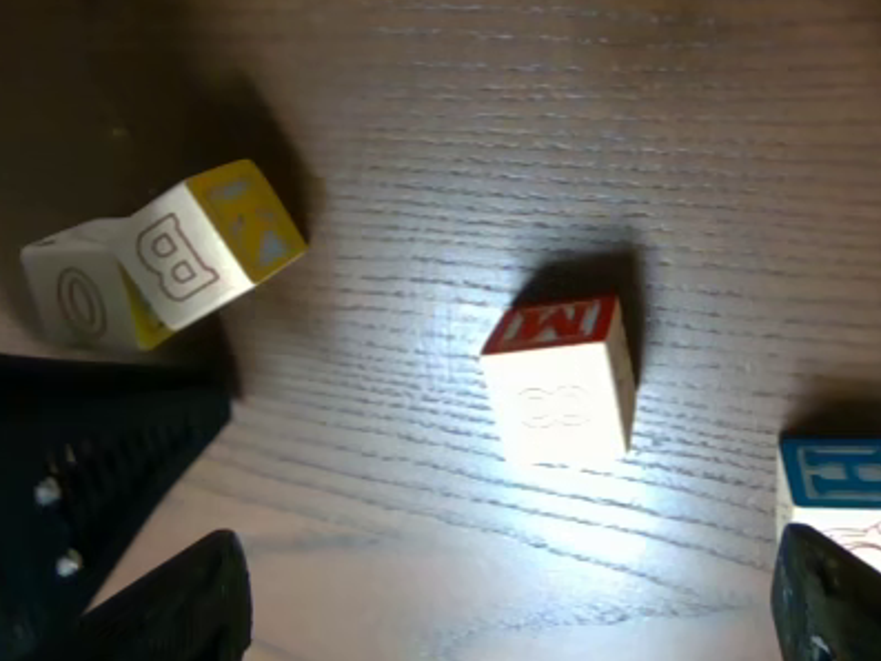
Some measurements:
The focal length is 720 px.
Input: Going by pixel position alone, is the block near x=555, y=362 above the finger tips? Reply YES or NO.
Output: YES
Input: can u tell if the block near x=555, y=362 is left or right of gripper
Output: right
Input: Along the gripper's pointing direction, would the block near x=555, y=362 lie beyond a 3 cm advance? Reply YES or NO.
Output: YES
